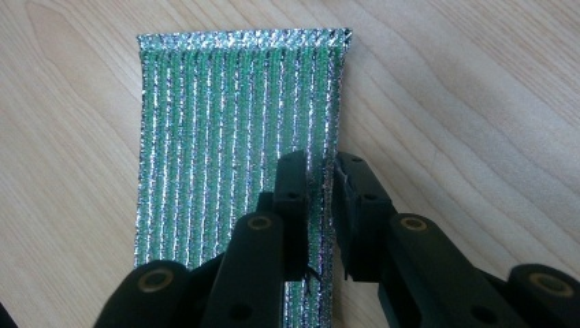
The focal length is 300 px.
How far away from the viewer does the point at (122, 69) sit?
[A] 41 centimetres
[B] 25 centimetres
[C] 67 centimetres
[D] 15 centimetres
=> [D] 15 centimetres
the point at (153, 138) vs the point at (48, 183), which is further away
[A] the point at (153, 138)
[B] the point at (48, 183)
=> [B] the point at (48, 183)
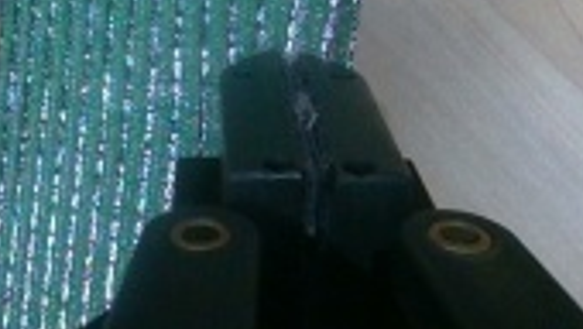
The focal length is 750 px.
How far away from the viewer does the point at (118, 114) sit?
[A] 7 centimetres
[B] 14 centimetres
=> [B] 14 centimetres
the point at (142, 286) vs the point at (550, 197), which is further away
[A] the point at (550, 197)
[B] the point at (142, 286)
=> [A] the point at (550, 197)
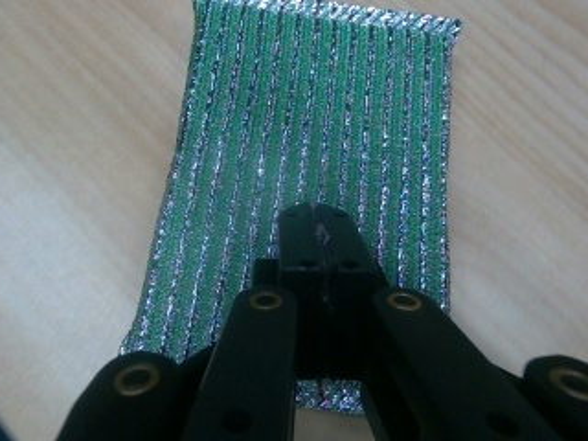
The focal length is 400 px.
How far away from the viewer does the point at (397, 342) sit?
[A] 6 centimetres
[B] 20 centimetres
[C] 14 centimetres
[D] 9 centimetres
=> [A] 6 centimetres
